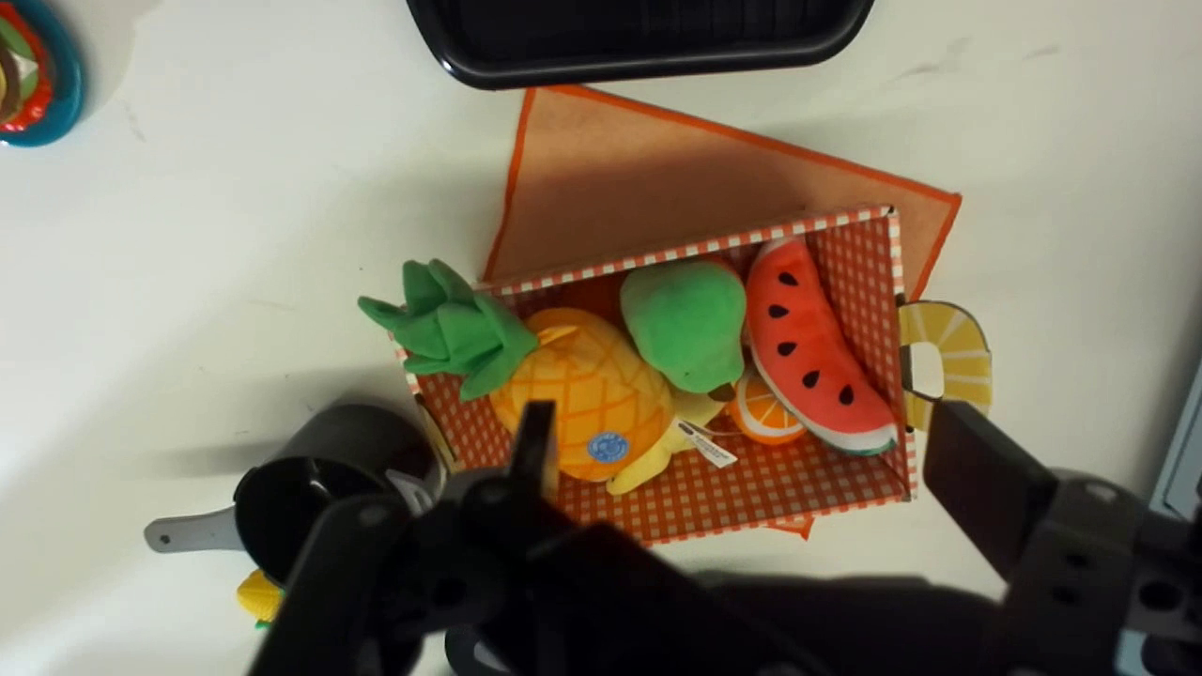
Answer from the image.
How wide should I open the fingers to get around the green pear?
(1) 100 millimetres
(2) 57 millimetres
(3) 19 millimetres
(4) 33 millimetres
2
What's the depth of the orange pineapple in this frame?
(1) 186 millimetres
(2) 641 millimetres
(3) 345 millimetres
3
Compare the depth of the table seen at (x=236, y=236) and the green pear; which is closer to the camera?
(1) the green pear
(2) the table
1
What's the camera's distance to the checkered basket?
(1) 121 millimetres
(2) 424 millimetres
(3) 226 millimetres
2
